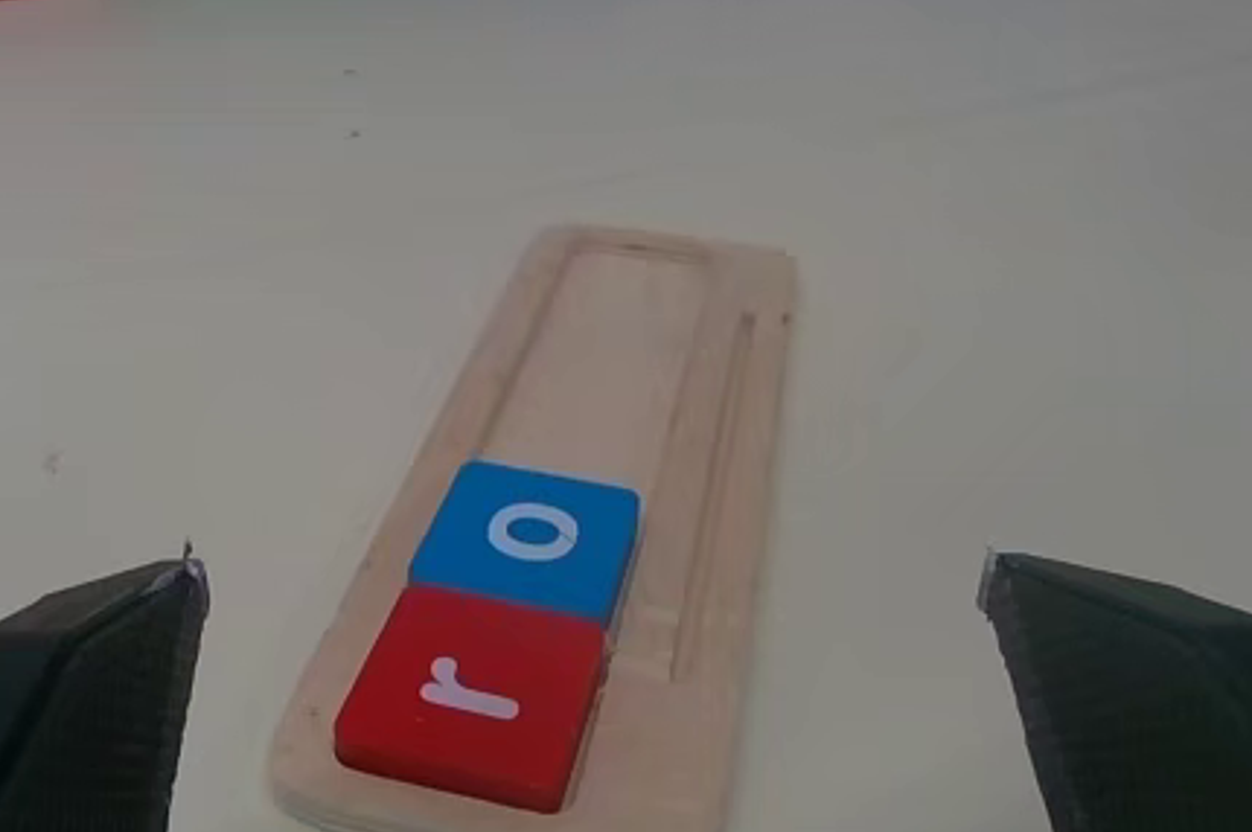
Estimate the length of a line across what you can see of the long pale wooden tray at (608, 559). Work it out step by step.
Physical size ≈ 6.0 cm
Opposite edges: (382, 522), (758, 585)
Apparent size = sqrt((758 - 382)^2 + (585 - 522)^2) = 381 px
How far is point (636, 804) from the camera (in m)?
0.145
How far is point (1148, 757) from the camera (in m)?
0.080
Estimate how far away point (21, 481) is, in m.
0.206
